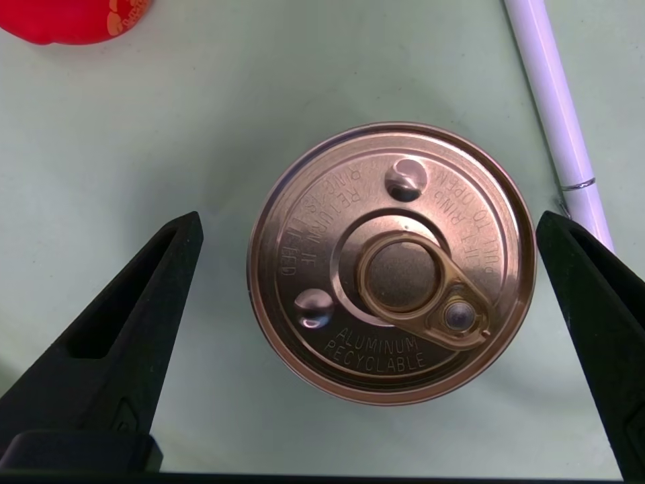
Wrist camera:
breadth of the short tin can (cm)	7.1
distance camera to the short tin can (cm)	10.3
